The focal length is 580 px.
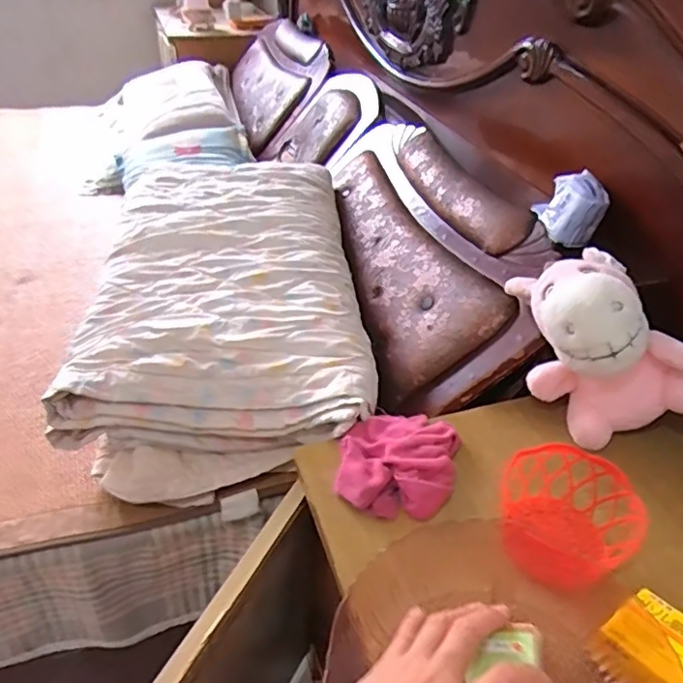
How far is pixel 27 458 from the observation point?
2.627 ft

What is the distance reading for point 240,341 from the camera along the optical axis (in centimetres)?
76.1

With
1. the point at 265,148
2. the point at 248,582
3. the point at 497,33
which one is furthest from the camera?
the point at 265,148

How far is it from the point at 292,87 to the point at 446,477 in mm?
1315

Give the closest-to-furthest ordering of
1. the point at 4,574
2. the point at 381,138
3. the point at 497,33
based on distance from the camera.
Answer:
the point at 4,574, the point at 497,33, the point at 381,138

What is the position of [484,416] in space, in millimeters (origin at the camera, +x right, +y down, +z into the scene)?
(182, 96, 733)

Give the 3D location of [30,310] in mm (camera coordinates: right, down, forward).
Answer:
(-594, -60, 1099)

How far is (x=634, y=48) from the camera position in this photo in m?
0.723

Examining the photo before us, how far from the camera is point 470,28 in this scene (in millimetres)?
1080

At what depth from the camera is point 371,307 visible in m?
0.925

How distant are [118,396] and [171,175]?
0.512m

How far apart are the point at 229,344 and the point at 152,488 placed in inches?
7.96

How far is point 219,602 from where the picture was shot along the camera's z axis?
0.567 meters

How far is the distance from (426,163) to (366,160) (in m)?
0.190

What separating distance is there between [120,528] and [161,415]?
6.09 inches

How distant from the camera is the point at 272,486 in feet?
2.513

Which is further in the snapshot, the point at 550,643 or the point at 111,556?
the point at 111,556

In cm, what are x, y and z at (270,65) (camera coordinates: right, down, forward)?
(-21.8, -84.5, 176.1)

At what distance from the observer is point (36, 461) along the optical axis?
2.602 ft

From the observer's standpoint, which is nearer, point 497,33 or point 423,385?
point 423,385

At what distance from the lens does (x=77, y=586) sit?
729mm

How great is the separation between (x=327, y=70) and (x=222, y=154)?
38.4 cm

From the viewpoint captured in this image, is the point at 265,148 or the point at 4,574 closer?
the point at 4,574
